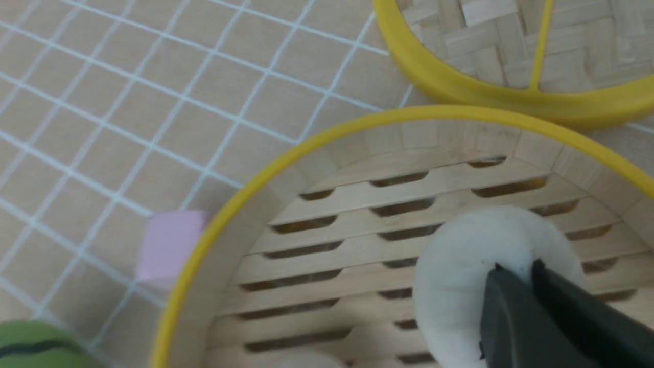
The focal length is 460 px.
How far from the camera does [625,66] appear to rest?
0.736 feet

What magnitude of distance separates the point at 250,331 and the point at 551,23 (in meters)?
0.210

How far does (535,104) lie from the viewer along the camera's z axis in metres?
0.228

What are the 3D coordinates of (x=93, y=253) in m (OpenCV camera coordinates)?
(-0.149, 0.038, 0.286)

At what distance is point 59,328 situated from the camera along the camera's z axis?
25.4cm

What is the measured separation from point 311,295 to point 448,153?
87 millimetres

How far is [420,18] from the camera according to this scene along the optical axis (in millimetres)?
264

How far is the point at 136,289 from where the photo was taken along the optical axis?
269mm

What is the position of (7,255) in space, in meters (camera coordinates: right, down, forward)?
(-0.215, 0.041, 0.303)

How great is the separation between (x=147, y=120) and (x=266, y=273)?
167 mm

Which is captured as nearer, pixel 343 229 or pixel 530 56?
pixel 343 229

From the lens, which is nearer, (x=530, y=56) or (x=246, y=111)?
(x=530, y=56)

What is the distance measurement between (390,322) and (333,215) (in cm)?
5.3

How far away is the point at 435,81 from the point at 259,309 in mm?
148

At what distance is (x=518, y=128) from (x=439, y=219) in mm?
50

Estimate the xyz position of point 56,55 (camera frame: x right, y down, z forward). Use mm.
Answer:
(-220, -107, 364)

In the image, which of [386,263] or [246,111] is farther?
[246,111]

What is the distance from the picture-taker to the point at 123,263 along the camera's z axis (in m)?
0.278

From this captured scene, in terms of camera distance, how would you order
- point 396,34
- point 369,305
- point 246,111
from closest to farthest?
point 369,305
point 396,34
point 246,111

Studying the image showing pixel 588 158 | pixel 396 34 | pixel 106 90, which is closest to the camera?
pixel 588 158

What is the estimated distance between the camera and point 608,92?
0.726 ft

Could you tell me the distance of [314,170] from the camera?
210 millimetres

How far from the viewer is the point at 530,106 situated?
22.8 centimetres
